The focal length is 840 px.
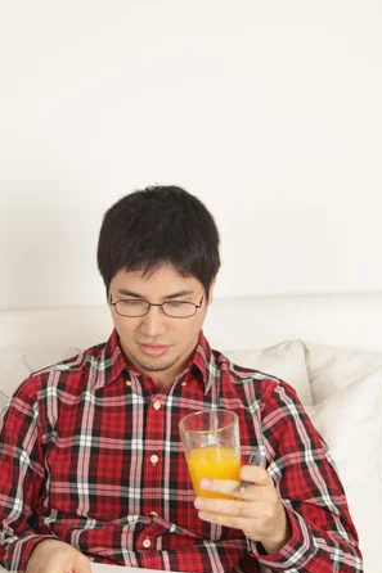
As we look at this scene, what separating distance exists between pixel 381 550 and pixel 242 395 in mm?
436

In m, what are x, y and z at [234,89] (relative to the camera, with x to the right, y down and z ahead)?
(0.12, -0.56, 2.38)

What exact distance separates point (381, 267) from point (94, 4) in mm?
1108

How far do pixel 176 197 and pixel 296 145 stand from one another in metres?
0.68

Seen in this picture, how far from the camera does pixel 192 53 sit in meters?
2.37

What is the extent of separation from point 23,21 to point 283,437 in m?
1.37

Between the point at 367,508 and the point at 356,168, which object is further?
the point at 356,168

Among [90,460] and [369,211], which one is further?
[369,211]

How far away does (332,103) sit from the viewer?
2408 millimetres

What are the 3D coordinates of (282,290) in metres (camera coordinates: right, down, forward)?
(0.27, 0.01, 2.45)

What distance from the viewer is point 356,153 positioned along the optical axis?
7.95 feet

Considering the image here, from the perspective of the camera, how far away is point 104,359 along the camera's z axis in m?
1.86

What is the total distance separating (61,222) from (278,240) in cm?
63

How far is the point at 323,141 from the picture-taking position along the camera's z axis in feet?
7.91

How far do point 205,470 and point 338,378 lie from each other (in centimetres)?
84

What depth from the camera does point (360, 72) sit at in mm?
2409

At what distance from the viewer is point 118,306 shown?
1.74m

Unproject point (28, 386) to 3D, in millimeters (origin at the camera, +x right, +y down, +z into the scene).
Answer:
(-354, 218, 1818)

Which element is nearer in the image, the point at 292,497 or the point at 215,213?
the point at 292,497

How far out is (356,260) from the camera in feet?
8.04

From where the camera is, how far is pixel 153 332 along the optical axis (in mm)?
1703
